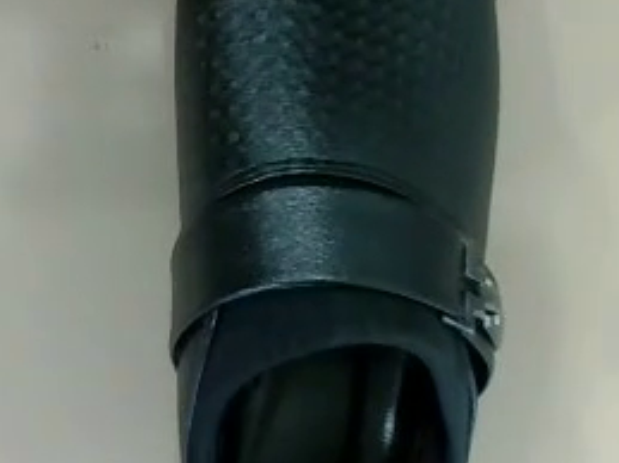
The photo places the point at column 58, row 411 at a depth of 27 cm.
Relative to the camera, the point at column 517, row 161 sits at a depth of 27 cm.
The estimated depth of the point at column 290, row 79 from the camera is 19 cm.
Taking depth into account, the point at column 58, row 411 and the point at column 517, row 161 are 17 cm apart.
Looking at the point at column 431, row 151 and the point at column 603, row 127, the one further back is the point at column 603, row 127.
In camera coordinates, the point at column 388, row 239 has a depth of 18 cm.
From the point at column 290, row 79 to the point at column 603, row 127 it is 12 cm.
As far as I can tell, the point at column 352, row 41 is 20 cm from the camera.
